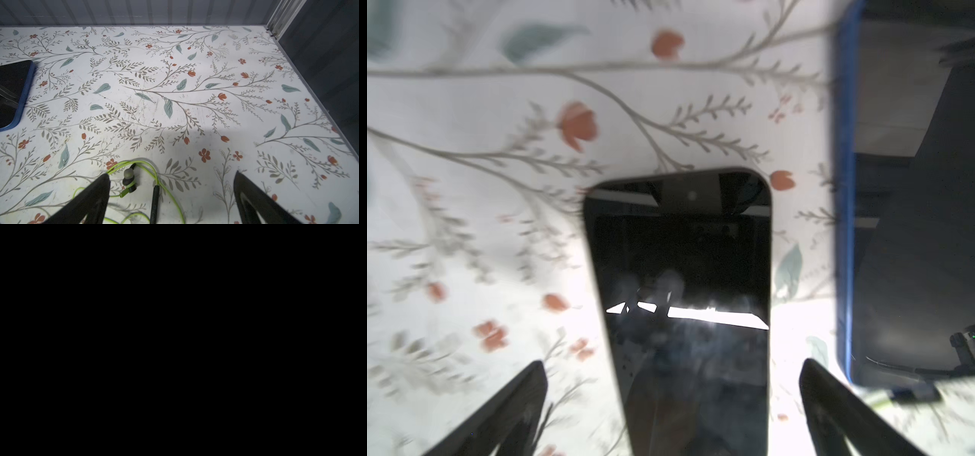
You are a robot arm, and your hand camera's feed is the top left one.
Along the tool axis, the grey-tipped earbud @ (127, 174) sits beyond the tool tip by 3.8 cm.
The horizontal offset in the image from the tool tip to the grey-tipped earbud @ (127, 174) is 5.5 cm left.
